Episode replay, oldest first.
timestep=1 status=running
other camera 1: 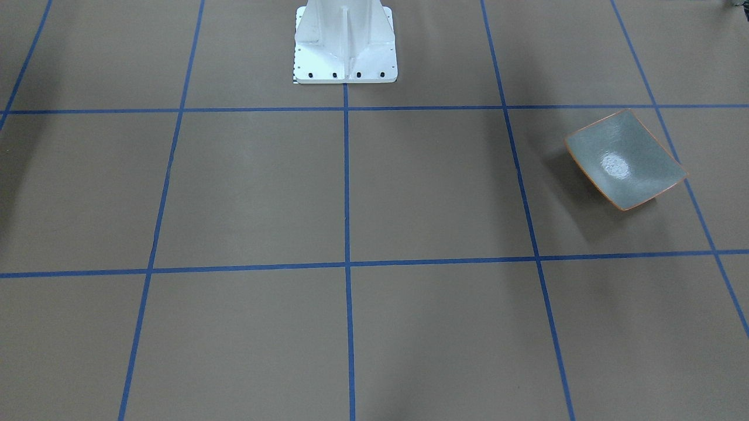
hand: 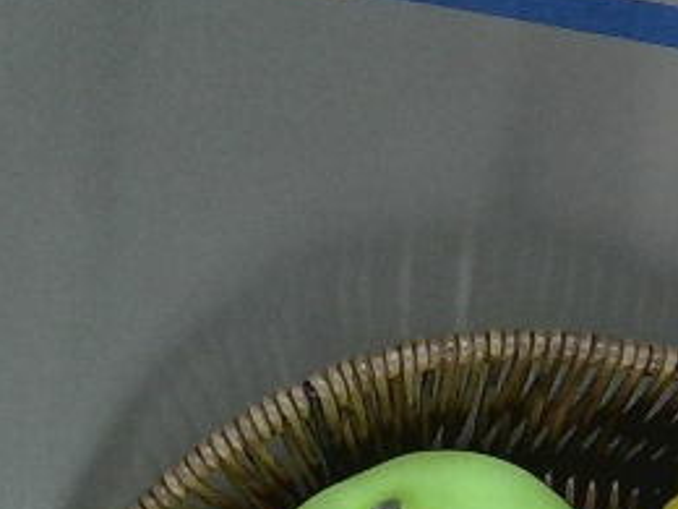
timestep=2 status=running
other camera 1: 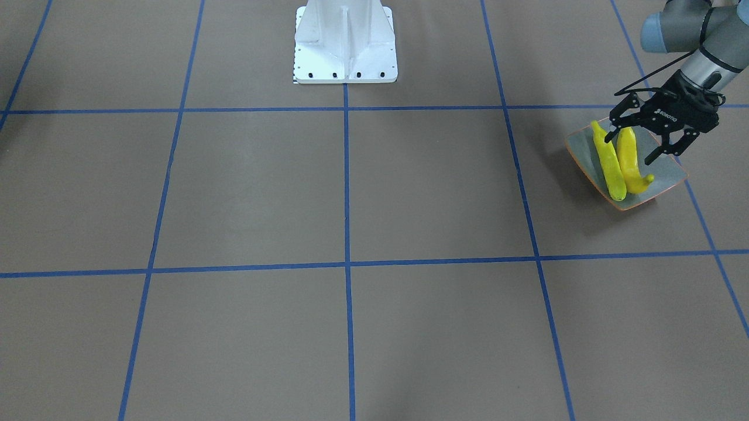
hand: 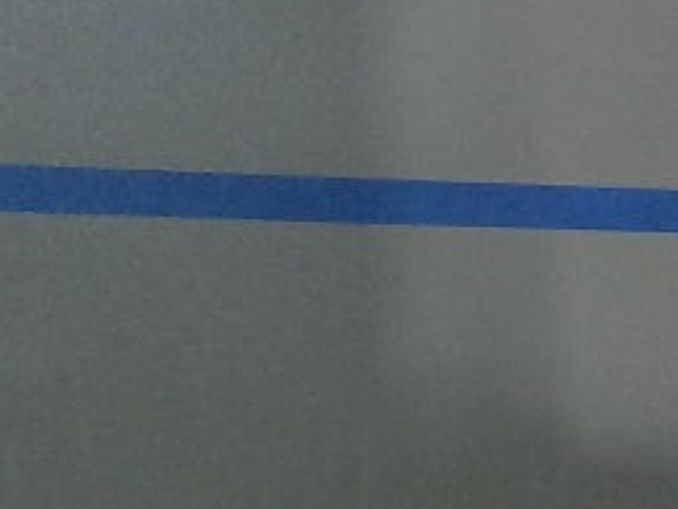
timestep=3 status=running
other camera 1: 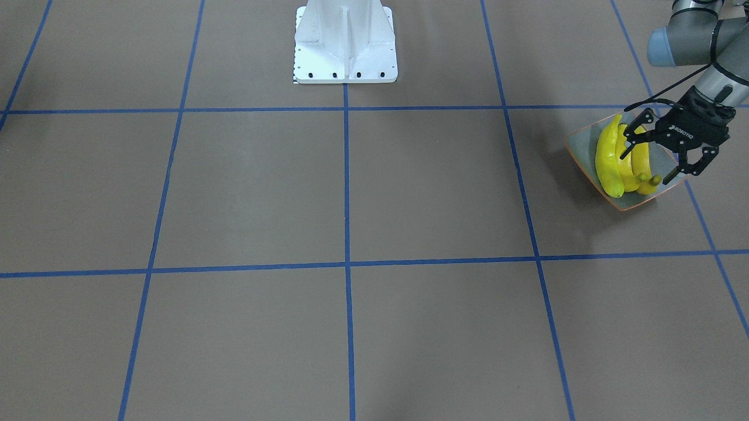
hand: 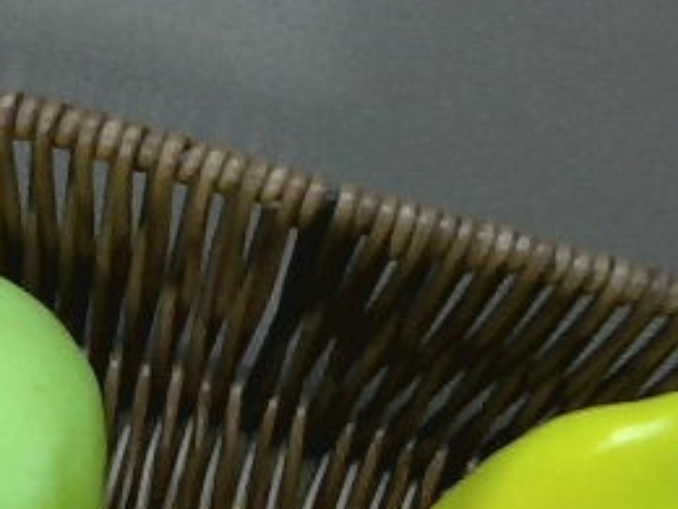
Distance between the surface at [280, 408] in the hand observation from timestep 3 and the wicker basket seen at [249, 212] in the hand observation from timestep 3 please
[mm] 45 millimetres
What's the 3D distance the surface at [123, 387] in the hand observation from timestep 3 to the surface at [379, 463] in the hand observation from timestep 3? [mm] 48 millimetres
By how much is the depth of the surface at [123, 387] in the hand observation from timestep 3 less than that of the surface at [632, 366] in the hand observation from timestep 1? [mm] 48 millimetres
